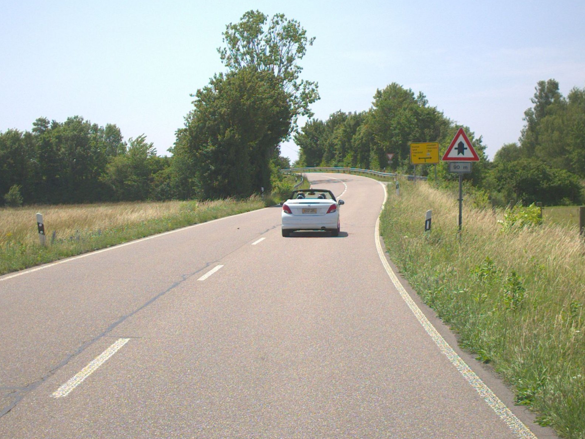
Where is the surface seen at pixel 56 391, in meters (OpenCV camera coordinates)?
(-1.80, 1.30, 9.69)

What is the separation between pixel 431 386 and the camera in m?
10.1

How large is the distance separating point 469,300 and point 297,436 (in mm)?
7401

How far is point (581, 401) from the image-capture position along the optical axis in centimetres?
806

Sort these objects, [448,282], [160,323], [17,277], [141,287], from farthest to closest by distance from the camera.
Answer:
[17,277], [141,287], [448,282], [160,323]

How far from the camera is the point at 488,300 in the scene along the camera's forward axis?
14.5 m

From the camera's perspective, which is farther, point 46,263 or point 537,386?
point 46,263

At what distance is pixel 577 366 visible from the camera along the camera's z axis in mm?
9321

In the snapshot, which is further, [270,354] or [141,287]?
[141,287]

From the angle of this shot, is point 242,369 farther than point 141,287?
No

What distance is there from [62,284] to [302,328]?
22.8 ft

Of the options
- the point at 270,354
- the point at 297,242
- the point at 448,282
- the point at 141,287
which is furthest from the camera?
the point at 297,242

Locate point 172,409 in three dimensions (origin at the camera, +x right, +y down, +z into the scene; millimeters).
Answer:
(-850, 1330, 8954)

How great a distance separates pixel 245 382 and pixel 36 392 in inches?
66.6

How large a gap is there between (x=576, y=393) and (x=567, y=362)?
1.09 m

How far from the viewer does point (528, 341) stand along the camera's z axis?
11304 millimetres

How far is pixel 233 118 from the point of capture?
7570 centimetres

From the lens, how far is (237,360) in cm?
1153

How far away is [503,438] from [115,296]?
34.8ft

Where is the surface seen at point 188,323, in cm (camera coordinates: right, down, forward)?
(-120, 119, 1462)

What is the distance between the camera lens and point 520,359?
35.9 feet

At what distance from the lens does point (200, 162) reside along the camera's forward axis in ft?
257

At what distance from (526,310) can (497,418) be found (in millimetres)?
5542
